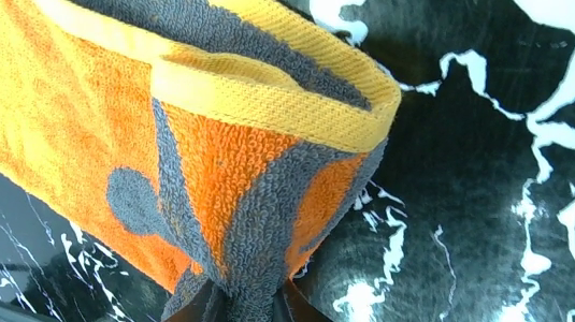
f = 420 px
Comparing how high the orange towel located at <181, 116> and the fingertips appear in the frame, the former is higher.
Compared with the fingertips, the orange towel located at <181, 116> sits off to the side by 1.6 cm left.
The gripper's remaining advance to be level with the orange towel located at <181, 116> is 0.7 cm.
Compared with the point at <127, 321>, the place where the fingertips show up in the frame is higher.
